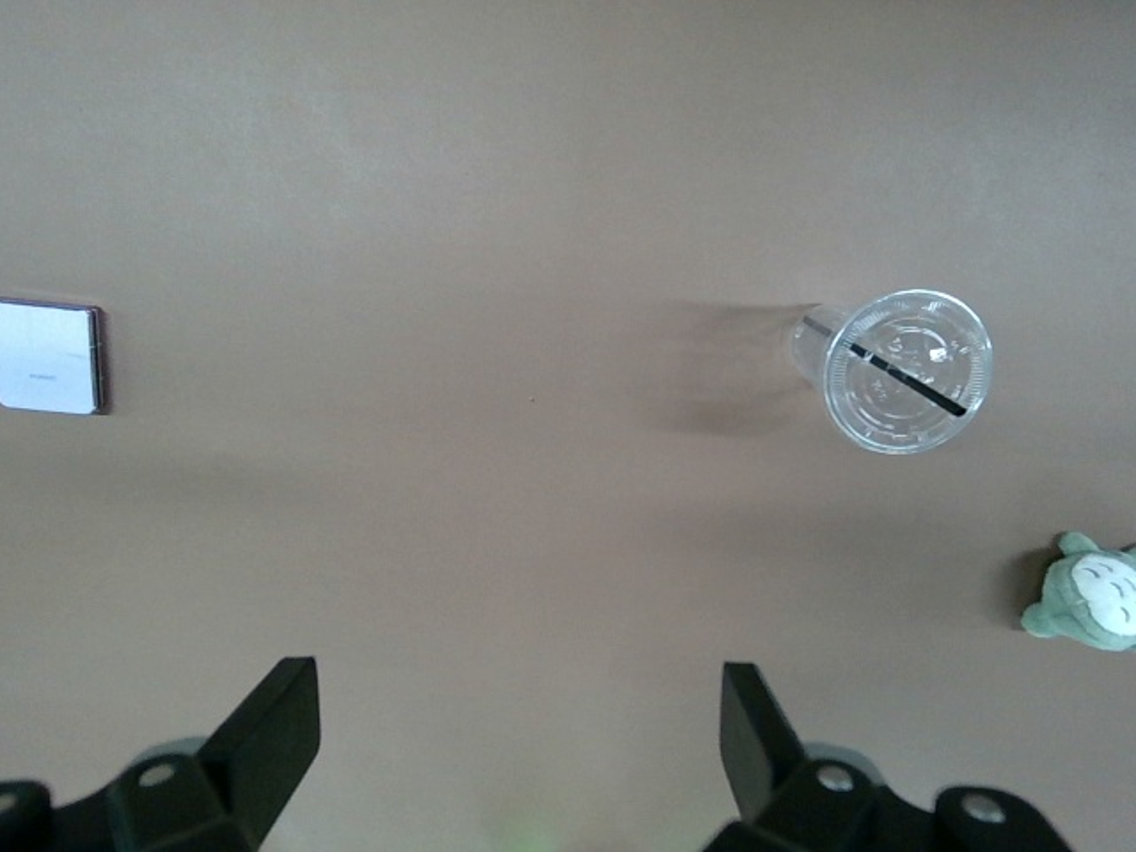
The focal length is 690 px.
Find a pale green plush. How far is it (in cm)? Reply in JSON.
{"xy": [1092, 595], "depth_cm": 52.2}
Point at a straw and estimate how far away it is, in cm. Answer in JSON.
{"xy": [941, 402], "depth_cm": 37.0}
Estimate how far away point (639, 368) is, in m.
0.54
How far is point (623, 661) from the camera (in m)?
0.61
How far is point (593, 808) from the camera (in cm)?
65.4
